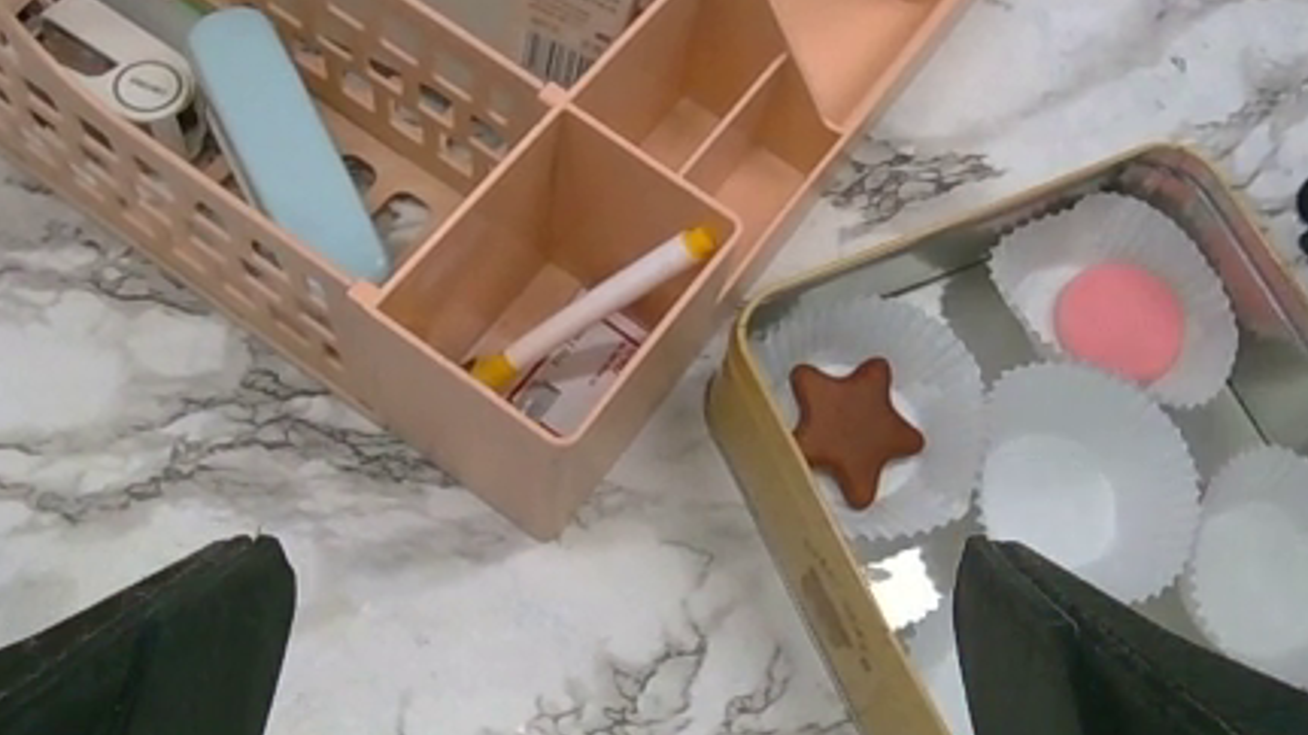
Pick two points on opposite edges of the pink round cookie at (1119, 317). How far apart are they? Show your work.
Actual size ~ 4.6 cm
Edges: (1057, 292), (1181, 342)
Size in pixels = sqrt((1181 - 1057)**2 + (342 - 292)**2) = 134 px
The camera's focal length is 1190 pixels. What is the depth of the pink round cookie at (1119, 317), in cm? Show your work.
Depth = focal length * actual size / size in pixels = 1190 * 4.6 / 134 = 40.9 cm
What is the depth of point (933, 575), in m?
0.376
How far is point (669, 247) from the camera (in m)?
0.333
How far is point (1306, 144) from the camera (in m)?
0.480
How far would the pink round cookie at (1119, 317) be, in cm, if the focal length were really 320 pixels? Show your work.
Depth = focal length * actual size / size in pixels = 320 * 4.6 / 134 = 11.0 cm
